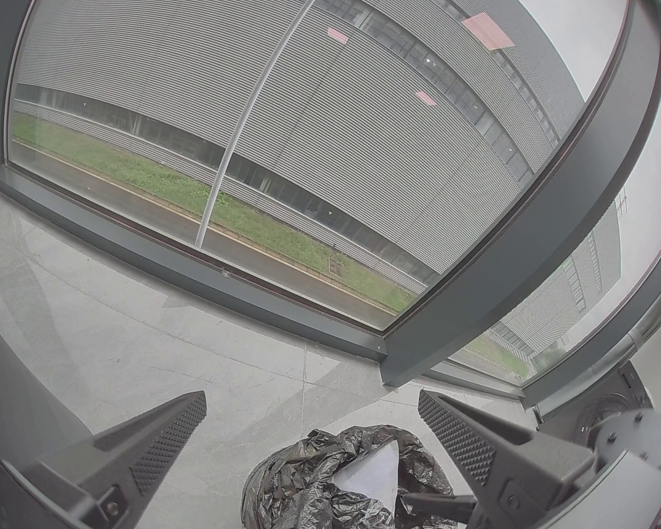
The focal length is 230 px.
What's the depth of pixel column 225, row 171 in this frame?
I'd estimate 410 mm.

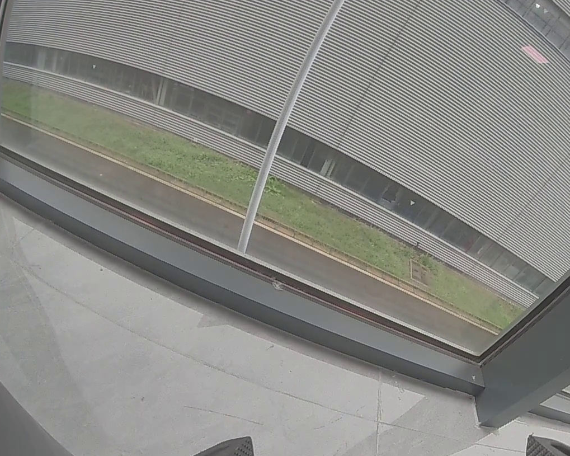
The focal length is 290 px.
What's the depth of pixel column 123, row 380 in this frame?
I'd estimate 381 mm.

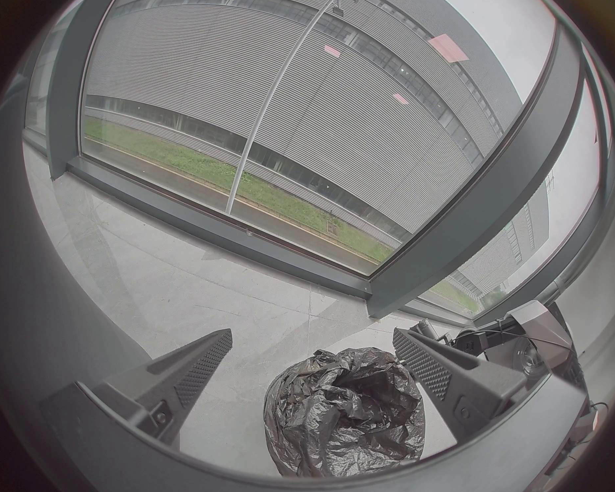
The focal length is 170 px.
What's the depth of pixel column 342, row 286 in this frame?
I'd estimate 607 mm.

